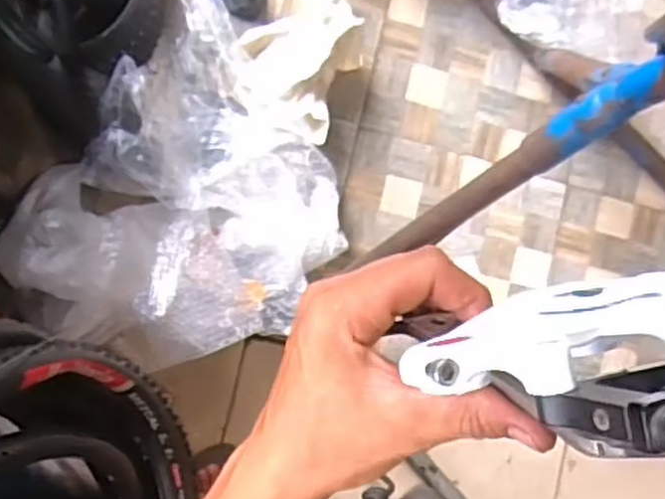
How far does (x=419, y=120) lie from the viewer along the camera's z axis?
135.6 centimetres

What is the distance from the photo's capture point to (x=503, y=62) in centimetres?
139.7

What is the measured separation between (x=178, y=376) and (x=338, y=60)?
575 mm

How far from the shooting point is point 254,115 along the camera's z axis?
4.063 ft

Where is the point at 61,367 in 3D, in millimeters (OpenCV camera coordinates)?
(-228, 99, 608)

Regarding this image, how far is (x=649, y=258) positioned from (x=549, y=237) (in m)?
0.19

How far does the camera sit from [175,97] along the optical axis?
3.909 ft

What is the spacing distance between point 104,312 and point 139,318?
0.06 meters

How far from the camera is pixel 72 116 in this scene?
3.719ft

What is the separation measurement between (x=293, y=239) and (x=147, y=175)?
0.26 m

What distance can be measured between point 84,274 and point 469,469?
0.74 m

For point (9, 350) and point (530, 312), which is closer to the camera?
point (530, 312)

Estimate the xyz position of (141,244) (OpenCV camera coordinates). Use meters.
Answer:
(-0.288, -0.008, 1.117)

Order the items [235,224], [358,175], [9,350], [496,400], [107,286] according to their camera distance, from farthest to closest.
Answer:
[358,175]
[235,224]
[107,286]
[9,350]
[496,400]

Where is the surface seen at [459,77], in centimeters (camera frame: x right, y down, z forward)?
(22.5, -30.6, 139.2)

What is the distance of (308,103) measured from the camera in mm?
1235

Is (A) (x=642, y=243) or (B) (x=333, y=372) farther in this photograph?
(A) (x=642, y=243)

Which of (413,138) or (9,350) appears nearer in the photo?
(9,350)

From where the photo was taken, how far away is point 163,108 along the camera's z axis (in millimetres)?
1170

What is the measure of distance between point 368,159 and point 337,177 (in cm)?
8.4

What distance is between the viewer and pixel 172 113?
3.889 feet

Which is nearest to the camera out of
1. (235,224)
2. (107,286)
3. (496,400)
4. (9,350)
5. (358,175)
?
(496,400)

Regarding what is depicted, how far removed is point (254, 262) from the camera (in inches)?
46.41
